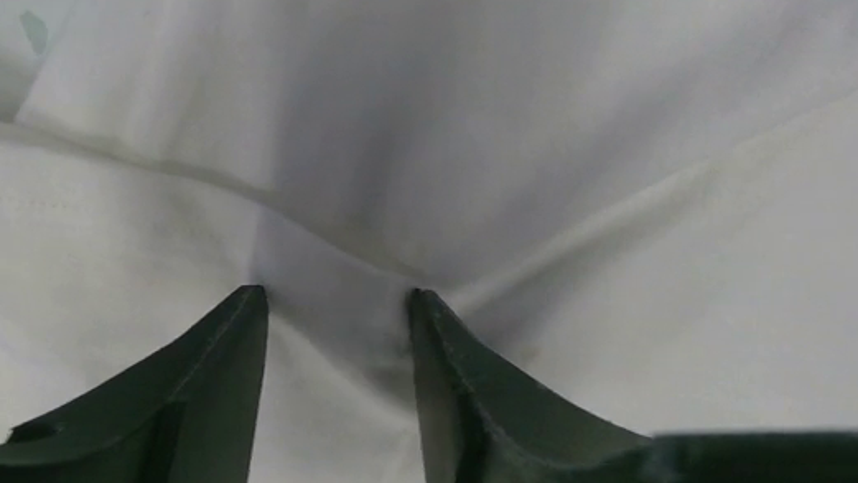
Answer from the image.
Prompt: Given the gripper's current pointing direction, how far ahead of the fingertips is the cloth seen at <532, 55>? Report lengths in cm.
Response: 1.4 centimeters.

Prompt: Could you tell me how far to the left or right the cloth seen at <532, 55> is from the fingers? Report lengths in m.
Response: Best guess: 0.037 meters right.

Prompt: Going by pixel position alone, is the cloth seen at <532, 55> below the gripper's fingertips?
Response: No.

